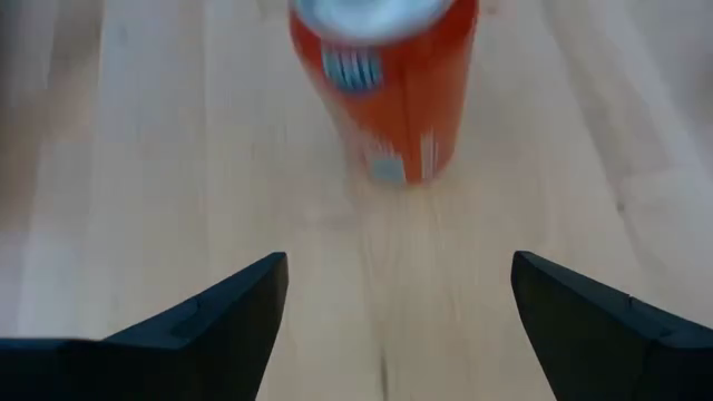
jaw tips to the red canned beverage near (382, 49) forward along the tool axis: 2cm.
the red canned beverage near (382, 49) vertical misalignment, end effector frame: Up by 6cm.
